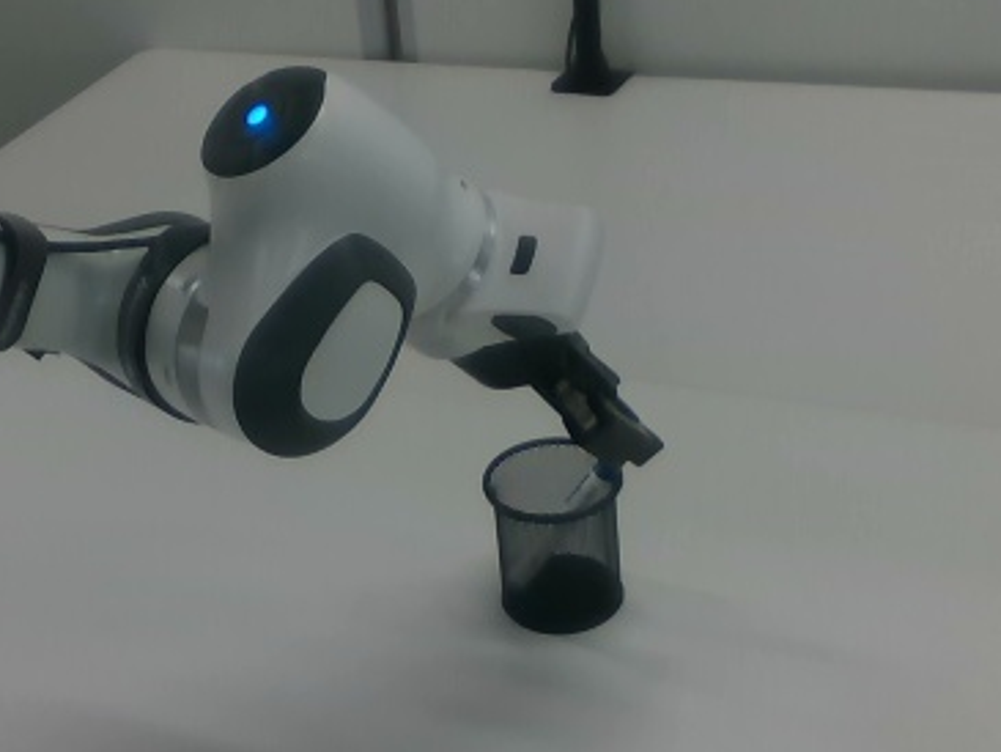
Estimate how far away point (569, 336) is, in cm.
91.1
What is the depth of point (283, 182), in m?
0.759
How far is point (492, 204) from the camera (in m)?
0.862
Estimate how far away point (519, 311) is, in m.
0.831
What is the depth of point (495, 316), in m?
0.840
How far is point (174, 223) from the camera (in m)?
0.868
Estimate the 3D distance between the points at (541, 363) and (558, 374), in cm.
1.6
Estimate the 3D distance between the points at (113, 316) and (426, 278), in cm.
15.9
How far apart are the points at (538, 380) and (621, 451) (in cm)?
7.4
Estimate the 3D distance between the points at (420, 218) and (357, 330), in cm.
6.8
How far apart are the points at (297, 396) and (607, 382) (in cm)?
24.5
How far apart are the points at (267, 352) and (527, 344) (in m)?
0.183
